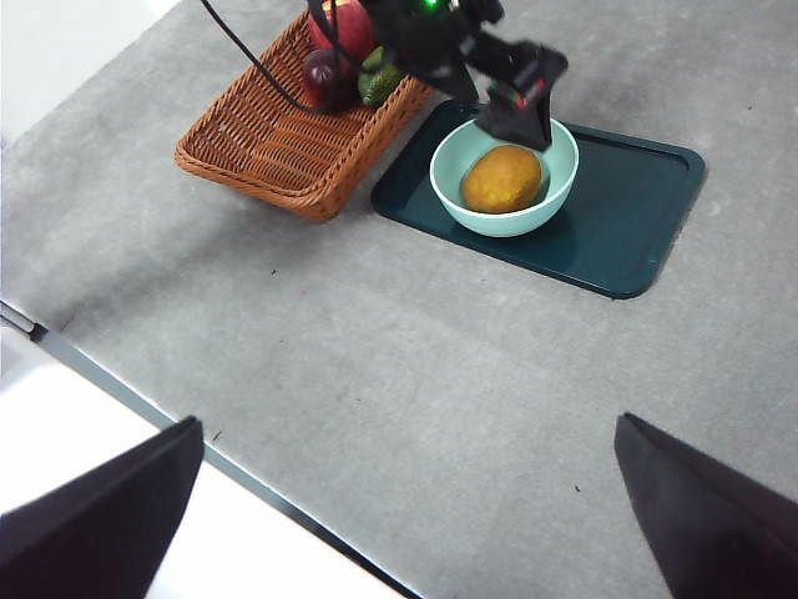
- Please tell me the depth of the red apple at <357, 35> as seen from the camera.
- 59.7cm
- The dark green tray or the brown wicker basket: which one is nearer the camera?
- the dark green tray
